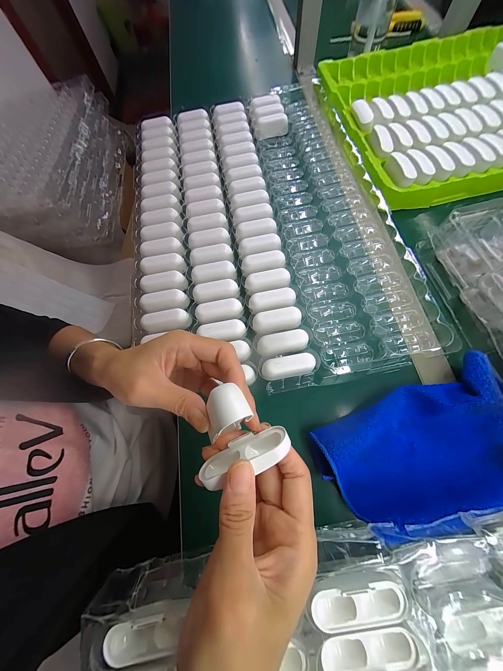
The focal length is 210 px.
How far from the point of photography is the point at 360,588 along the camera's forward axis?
154 millimetres

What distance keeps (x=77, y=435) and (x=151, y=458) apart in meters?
0.136

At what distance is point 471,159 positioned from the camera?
327 mm

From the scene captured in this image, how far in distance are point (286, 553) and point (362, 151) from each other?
52.8 cm

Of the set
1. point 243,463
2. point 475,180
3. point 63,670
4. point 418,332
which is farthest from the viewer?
point 63,670

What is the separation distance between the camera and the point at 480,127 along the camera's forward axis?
350 mm

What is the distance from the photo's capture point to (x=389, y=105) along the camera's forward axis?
1.315ft

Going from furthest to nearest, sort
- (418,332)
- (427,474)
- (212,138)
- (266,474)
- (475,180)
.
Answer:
(212,138) > (475,180) > (418,332) > (427,474) > (266,474)

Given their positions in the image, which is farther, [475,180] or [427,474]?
[475,180]

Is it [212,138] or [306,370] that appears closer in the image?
[306,370]

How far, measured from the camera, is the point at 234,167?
1.216 ft

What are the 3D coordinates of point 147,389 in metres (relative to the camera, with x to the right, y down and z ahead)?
(-0.076, 0.039, 0.157)

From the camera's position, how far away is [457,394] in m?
0.222

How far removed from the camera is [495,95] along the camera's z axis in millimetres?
366

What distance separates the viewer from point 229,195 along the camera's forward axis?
356 millimetres

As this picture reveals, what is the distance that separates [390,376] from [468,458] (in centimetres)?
10.3

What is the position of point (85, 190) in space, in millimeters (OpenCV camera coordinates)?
(-535, -469, 692)

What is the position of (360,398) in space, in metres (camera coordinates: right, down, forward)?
(0.134, 0.077, 0.265)

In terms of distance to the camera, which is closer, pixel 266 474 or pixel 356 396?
pixel 266 474

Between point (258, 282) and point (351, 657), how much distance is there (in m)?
0.337

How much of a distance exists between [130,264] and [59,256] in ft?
0.720

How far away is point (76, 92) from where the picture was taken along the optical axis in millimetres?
730

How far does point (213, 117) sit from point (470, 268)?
54.0cm
